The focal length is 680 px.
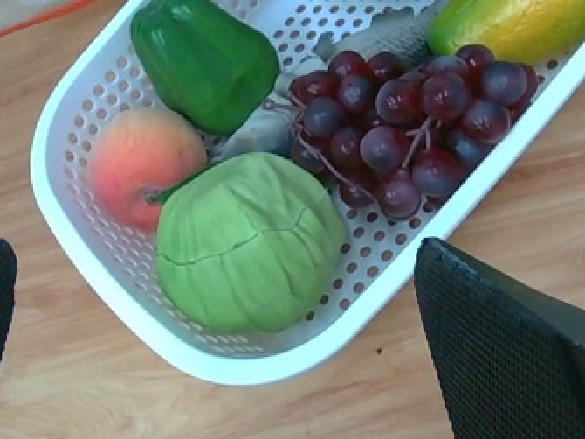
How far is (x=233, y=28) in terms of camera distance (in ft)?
1.251

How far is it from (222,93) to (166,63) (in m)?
0.036

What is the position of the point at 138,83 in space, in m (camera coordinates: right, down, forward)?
(-0.100, -0.089, 0.428)

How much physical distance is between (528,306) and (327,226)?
228 millimetres

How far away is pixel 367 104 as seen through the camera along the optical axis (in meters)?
0.332

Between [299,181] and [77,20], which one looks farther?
[77,20]

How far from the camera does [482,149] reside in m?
0.305

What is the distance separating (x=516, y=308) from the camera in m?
0.106

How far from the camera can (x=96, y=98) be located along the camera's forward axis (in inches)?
16.24

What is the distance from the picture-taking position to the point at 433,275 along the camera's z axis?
5.63 inches

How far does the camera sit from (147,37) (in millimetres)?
377

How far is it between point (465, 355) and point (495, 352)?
0.014 metres

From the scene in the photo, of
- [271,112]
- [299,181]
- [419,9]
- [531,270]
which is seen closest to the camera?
[299,181]

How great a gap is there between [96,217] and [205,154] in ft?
0.243

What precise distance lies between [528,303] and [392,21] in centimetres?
33.3

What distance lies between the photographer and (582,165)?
0.374 m

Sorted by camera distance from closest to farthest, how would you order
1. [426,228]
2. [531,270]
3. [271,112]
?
1. [426,228]
2. [531,270]
3. [271,112]

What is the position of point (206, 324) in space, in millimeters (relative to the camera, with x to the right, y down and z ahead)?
(-42, 50, 331)

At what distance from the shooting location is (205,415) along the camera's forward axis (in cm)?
39.6

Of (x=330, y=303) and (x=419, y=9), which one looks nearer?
(x=330, y=303)

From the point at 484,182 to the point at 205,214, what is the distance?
0.414 feet

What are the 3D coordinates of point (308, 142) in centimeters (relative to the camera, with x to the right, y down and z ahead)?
(0.7, -3.9, 34.0)

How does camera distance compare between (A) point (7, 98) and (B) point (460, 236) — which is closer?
(B) point (460, 236)
